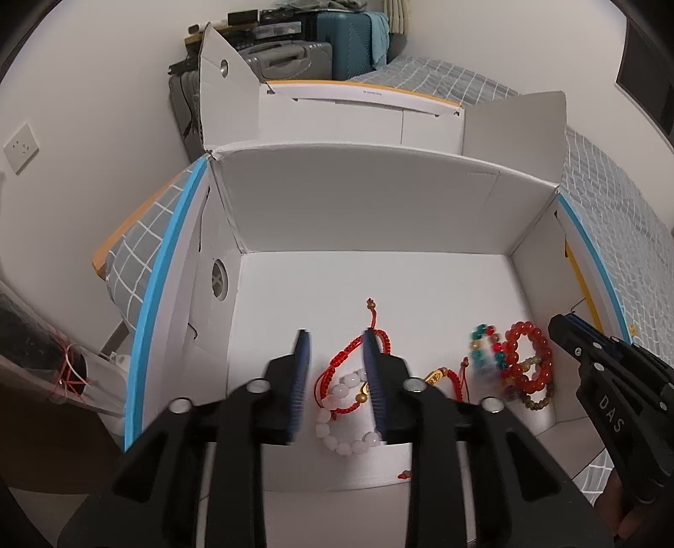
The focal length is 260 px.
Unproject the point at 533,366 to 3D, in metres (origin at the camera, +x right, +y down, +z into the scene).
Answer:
(0.213, 0.096, 0.206)

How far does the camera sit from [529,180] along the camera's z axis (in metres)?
0.186

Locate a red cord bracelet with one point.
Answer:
(337, 363)

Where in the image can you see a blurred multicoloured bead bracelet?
(485, 350)

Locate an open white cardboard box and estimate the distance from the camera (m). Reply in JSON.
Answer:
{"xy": [362, 211], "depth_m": 0.222}

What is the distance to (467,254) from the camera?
0.916ft

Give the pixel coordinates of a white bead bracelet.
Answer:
(346, 439)

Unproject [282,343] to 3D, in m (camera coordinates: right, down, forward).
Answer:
(-0.045, 0.057, 0.215)

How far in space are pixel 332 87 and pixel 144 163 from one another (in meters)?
0.595

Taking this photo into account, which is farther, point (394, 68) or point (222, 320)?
point (394, 68)

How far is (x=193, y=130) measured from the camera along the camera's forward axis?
537 millimetres

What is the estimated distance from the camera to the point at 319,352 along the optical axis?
21.3 cm

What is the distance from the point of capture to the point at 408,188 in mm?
202

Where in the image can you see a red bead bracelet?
(527,363)

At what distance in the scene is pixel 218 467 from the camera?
0.042m

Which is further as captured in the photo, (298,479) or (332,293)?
(332,293)

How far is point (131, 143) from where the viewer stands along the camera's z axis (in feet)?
1.547

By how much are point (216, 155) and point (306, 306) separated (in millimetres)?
149

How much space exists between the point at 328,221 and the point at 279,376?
172 millimetres

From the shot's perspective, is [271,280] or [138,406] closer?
[138,406]

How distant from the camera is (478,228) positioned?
0.244 m
